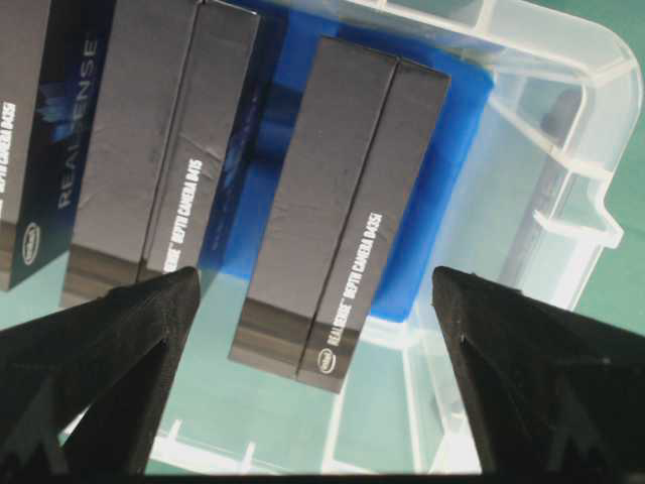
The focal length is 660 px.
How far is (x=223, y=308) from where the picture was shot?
1.175ft

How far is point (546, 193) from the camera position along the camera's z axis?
218 millimetres

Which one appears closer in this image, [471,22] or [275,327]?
[471,22]

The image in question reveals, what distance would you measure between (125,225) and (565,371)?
0.223m

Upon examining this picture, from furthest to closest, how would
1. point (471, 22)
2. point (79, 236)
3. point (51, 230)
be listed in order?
1. point (51, 230)
2. point (79, 236)
3. point (471, 22)

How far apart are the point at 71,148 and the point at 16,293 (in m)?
0.074

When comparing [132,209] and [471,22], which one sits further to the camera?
[132,209]

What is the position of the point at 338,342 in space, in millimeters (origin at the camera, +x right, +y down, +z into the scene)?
(9, 40, 286)

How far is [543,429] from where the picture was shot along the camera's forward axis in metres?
0.115

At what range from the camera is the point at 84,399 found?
0.101 metres

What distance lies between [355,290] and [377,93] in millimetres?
82

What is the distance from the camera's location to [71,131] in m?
0.311

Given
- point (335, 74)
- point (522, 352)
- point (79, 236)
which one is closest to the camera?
point (522, 352)

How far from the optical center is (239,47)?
0.255 meters

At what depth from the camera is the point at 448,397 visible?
0.261 m

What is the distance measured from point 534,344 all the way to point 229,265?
0.949 feet

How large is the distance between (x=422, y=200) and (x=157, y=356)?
0.237 m

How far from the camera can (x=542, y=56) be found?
0.673 ft

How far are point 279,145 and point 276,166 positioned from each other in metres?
0.012

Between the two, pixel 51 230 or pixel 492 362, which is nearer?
pixel 492 362

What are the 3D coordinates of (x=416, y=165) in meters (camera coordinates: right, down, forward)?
(0.039, -0.034, 0.262)

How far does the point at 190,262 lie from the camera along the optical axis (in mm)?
285

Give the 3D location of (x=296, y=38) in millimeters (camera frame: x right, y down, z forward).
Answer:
(-11, -110, 338)
